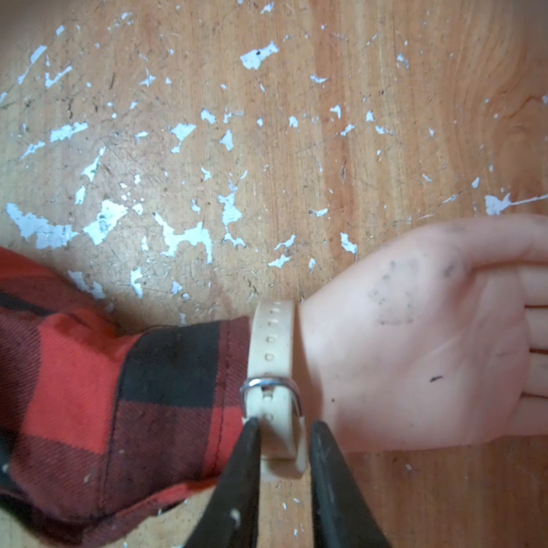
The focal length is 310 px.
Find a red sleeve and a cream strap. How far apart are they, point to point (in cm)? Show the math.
Red sleeve: pixel (36, 413), depth ≈ 9.4 cm
Cream strap: pixel (271, 394), depth ≈ 9.5 cm
Difference in the image plane ≈ 7.2 cm
Depth difference = 9.5 − 9.4 = 0.1 cm
Straight-line distance = √(difference in the image plane² + depth difference²) = √(7.2² + 0.1²) = 7.2 cm
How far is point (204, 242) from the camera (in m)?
0.15
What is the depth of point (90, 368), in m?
0.10
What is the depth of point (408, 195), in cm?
15.6
